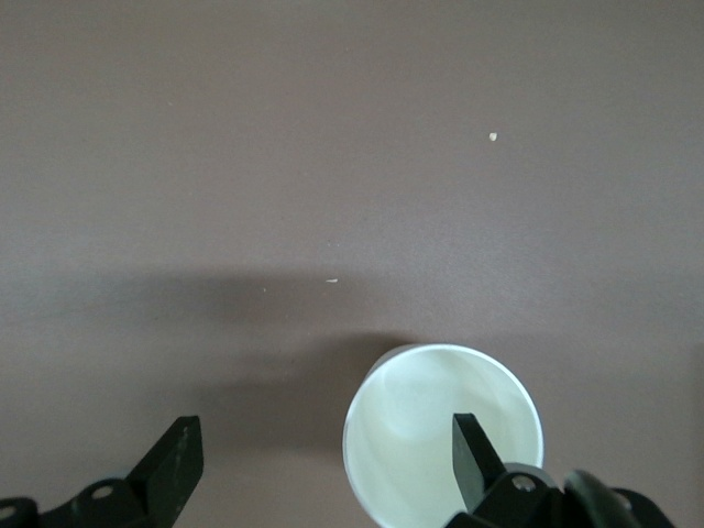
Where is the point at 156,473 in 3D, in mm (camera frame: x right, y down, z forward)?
(-54, 57, 115)

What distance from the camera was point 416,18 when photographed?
0.833 feet

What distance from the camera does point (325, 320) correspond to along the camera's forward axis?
9.57 inches

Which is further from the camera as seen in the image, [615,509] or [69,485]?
[69,485]

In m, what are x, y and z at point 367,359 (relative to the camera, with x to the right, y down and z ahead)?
(0.007, 0.053, 0.242)

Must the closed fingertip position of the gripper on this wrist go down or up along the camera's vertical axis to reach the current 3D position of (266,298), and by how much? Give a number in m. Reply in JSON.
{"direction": "up", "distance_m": 0.041}

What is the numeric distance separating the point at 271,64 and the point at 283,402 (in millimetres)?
198

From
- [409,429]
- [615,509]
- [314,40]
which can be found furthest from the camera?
[314,40]

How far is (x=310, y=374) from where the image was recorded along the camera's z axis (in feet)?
0.792

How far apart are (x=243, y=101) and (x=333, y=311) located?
5.31 inches

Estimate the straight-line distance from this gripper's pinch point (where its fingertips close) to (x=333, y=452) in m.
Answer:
0.088

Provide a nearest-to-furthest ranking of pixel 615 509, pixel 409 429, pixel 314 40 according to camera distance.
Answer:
pixel 615 509 → pixel 409 429 → pixel 314 40

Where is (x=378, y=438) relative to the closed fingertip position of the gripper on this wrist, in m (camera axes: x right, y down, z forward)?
(0.023, 0.030, 0.058)

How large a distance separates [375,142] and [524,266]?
11.2 cm

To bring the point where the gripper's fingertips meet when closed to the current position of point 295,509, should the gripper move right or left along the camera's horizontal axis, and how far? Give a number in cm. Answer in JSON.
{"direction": "left", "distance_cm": 2.2}

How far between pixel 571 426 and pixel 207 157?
0.260 m

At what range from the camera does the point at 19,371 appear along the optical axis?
0.794ft

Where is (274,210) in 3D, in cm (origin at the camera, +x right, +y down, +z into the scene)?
(-4.7, -3.2, 24.7)

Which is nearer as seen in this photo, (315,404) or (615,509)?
(615,509)

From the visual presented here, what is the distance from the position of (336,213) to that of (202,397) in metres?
0.129

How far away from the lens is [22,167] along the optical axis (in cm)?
24.9

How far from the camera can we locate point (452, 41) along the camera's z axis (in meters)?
0.253

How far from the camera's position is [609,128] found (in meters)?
0.249

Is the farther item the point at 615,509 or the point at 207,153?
the point at 207,153

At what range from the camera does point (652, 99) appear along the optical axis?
25.1cm

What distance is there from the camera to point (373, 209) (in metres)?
0.247

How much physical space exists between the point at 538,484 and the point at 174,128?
0.823 feet
